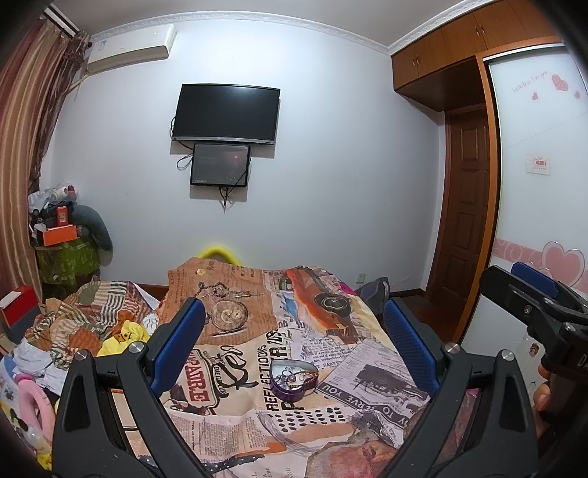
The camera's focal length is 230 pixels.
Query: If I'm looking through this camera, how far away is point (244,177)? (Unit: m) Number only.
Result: 1.45
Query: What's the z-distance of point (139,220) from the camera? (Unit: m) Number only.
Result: 1.37
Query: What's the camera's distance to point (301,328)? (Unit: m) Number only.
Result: 0.65
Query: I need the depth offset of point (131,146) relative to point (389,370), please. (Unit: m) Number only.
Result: 0.83
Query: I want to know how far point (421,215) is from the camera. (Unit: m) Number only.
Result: 1.96
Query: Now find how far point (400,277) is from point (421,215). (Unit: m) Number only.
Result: 0.66
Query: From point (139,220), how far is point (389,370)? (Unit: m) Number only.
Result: 1.71
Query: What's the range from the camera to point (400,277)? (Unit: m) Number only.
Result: 2.07
